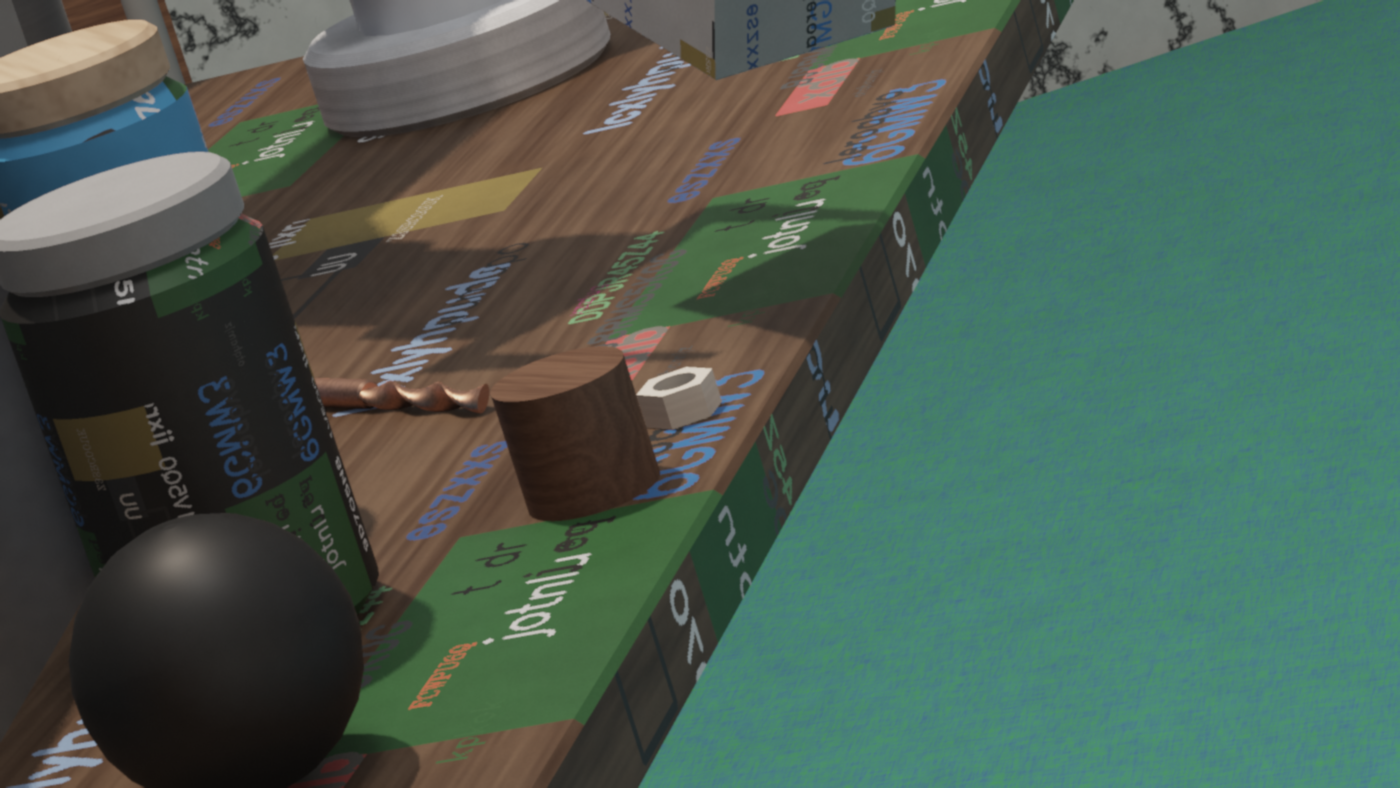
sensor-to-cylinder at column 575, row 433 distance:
98.7 cm
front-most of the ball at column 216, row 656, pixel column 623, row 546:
The ball at column 216, row 656
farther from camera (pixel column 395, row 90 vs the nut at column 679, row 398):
Pixel column 395, row 90
